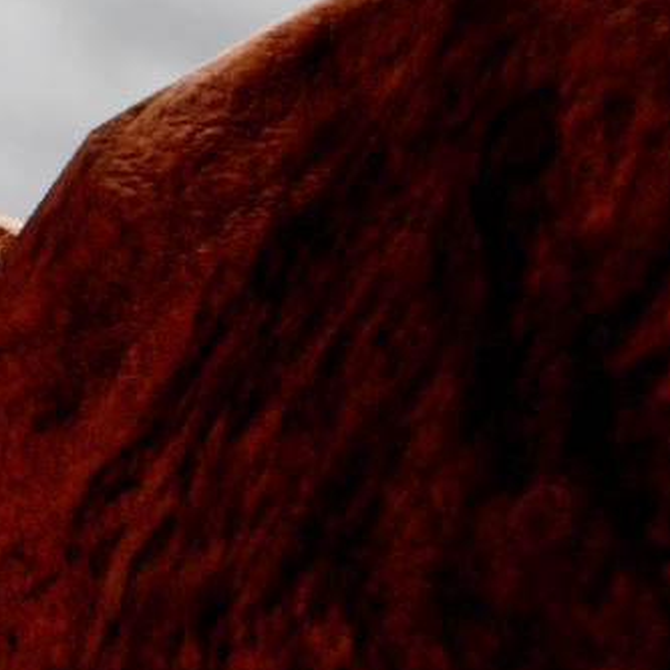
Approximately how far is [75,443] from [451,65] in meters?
2.21

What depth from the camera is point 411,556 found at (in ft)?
5.91

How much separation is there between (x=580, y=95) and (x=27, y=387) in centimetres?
254

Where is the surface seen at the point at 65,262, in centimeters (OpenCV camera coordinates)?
(-113, -31, 292)

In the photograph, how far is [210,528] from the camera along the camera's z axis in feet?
7.94

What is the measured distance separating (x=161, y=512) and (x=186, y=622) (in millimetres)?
439

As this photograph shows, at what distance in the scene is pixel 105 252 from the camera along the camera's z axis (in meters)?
2.89

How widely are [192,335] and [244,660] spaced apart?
1293mm

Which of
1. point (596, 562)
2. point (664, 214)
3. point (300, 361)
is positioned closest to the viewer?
point (596, 562)

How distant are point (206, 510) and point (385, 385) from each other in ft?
2.84

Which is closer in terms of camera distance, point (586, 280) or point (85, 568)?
point (586, 280)

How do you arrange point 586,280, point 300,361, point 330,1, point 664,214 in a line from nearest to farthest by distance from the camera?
point 664,214 < point 586,280 < point 300,361 < point 330,1

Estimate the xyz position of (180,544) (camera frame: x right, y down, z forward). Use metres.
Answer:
(-0.57, 0.79, 2.50)

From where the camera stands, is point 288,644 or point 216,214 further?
point 216,214

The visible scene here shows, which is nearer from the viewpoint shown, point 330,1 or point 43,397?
point 330,1

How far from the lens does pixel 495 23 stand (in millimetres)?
2278

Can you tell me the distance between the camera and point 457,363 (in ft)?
6.59

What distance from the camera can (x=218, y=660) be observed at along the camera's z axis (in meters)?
2.22

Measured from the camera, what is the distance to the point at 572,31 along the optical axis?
6.52 ft

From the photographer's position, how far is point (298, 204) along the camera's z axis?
8.69ft

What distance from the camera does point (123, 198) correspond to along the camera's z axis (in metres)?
2.84

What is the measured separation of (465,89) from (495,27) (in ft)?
0.84

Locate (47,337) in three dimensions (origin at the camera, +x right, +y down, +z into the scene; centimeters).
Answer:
(-124, 1, 298)
